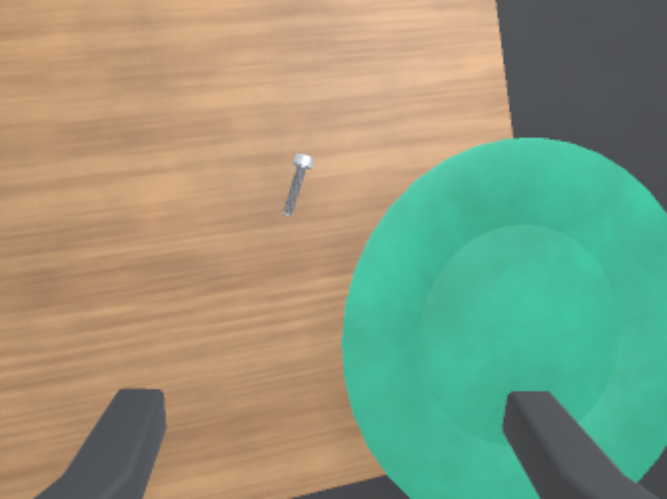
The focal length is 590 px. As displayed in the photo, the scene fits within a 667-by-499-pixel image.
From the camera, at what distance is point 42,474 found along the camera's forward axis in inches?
11.99

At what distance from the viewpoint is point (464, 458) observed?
14.08 inches

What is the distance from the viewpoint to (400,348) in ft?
1.14

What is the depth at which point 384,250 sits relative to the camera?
342 millimetres

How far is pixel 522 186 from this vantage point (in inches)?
14.50

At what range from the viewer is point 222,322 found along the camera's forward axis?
331mm

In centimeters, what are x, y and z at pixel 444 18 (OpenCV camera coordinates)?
(6.7, -14.0, 36.9)

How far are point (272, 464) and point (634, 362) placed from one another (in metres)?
0.24

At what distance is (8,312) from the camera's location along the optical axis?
0.30 metres

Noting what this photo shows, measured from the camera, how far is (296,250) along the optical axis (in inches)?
13.49

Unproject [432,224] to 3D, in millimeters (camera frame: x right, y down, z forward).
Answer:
(58, -14, 352)
